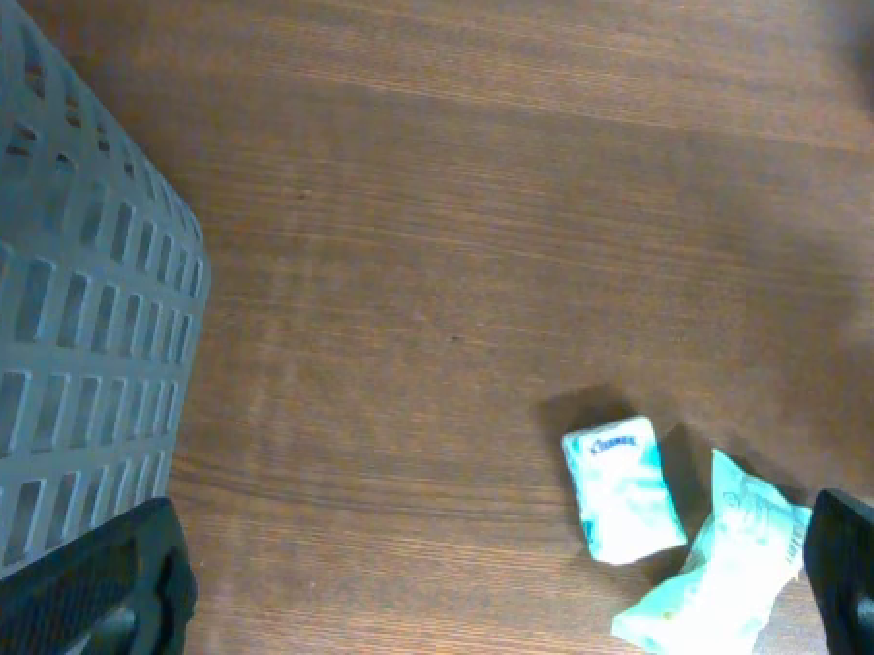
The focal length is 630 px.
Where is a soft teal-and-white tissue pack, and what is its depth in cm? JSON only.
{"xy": [628, 518], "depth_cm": 35.2}
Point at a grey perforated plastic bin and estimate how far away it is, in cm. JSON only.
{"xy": [43, 266], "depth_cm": 21.4}
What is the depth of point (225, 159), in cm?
41.5
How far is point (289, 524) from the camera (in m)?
0.375
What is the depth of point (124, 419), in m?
0.300
